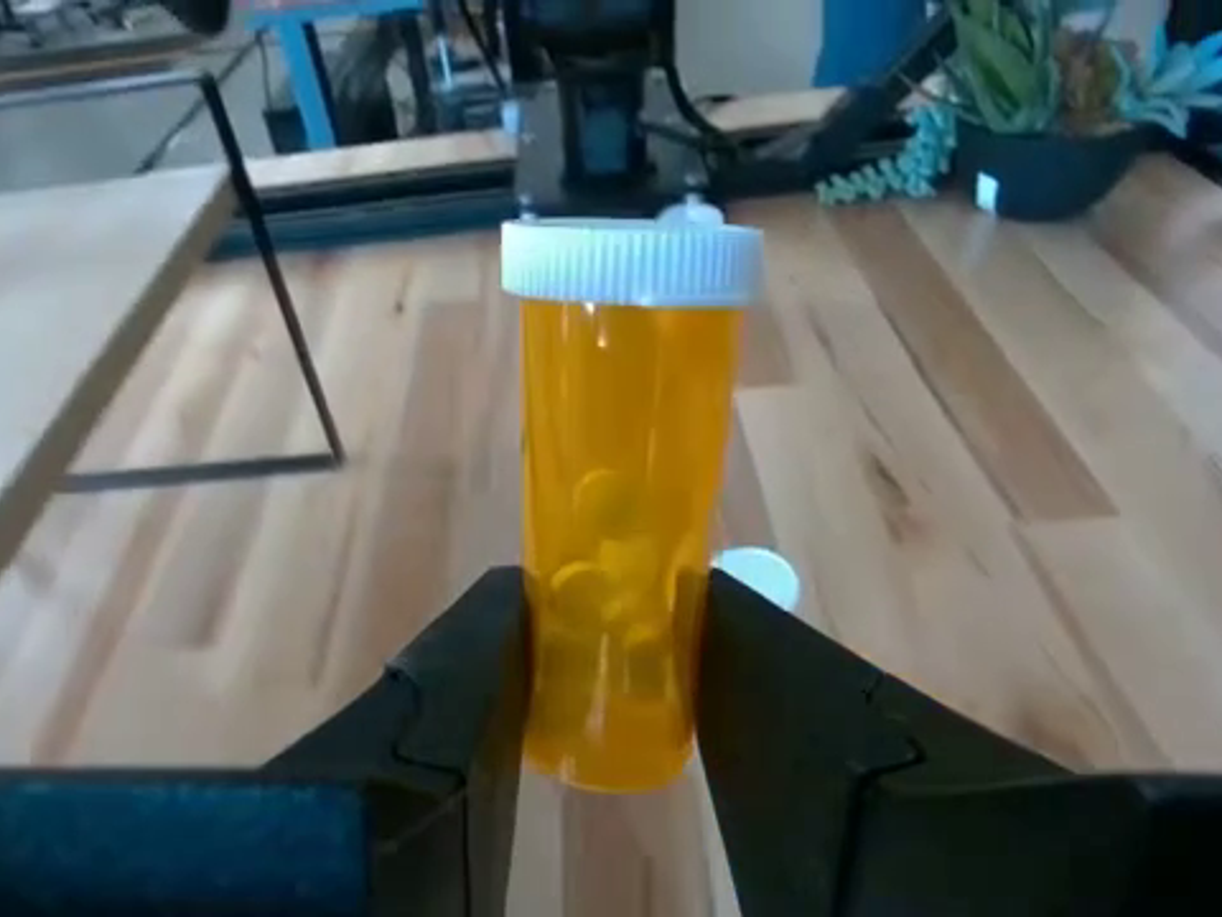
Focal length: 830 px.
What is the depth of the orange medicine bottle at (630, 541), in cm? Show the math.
True span ≈ 6.3 cm
Opposite edges: (630, 220), (630, 793)
Span in the image = 793 - 220 = 573 px
Distance from the camera = focal length * true span / span in the image = 830 * 6.3 / 573 = 9.1 cm
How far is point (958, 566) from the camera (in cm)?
31.0
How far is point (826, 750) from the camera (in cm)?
6.4
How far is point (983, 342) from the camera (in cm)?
40.7
